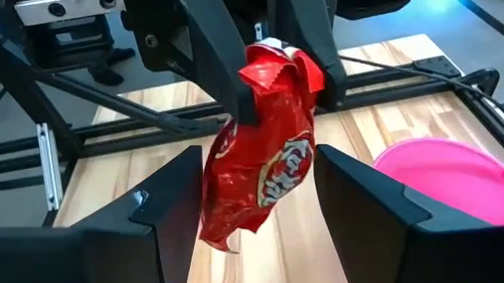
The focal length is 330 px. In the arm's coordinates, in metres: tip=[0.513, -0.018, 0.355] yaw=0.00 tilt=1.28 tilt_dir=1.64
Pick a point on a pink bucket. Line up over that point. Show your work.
Pink bucket: at (450, 178)
Going straight down, the gripper lands at: (266, 163)
Error right in the picture ≈ 0.200 m
Error up in the picture ≈ 0.184 m (as if seen from straight overhead; perspective puts the point's pixel below the landing spot)
Picture right, in the arm's axes = (cos(yaw), sin(yaw)) = (cos(0.00), sin(0.00)) = (1.000, 0.000)
Picture up, in the arm's axes = (-sin(yaw), cos(yaw)) = (0.000, 1.000)
Move = error right × picture right + error up × picture up = 0.200 × (1.000, 0.000) + 0.184 × (0.000, 1.000) = (0.200, 0.184) m
New position = tip + move = (0.513, -0.018) + (0.200, 0.184) = (0.713, 0.166) m
Length of the move = √(0.200² + 0.184²) = 0.272 m
Lined up already (within 0.02 m)? 0.272 ≥ 0.02, so no
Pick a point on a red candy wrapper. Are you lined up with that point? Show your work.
Red candy wrapper: at (261, 159)
Going straight down, the gripper lands at: (266, 163)
Error right in the picture ≈ 0.001 m
Error up in the picture ≈ -0.017 m
Picture right, in the arm's axes = (cos(yaw), sin(yaw)) = (cos(0.00), sin(0.00)) = (1.000, 0.000)
Picture up, in the arm's axes = (-sin(yaw), cos(yaw)) = (0.000, 1.000)
Move = error right × picture right + error up × picture up = 0.001 × (1.000, 0.000) + (-0.017) × (0.000, 1.000) = (0.001, -0.017) m
New position = tip + move = (0.513, -0.018) + (0.001, -0.017) = (0.514, -0.035) m
Length of the move = √(0.001² + (-0.017)²) = 0.017 m
Lined up (within 0.02 m)? 0.017 < 0.02, so yes
